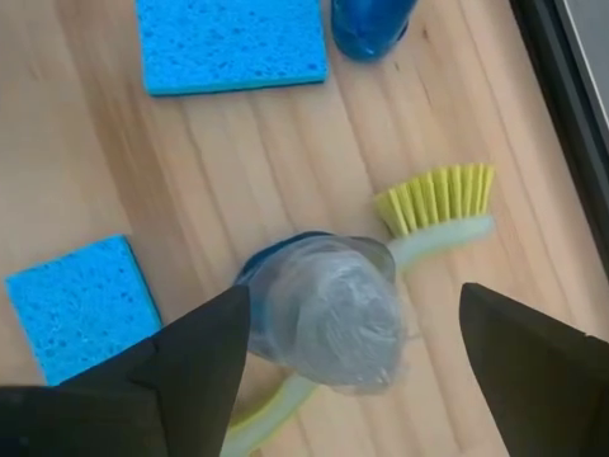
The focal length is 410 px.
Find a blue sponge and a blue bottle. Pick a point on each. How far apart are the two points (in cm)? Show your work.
Blue sponge: at (79, 296), depth ≈ 21.6 cm
Blue bottle: at (369, 20), depth ≈ 21.3 cm
Difference across the image ≈ 21.1 cm
Depth difference = 21.6 - 21.3 = 0.3 cm
Total distance = sqrt(difference across the image^2 + depth difference^2) = sqrt(21.1^2 + 0.3^2) = 21.1 cm
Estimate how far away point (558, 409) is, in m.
0.069
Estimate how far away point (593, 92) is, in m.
0.260
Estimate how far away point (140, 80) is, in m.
0.239
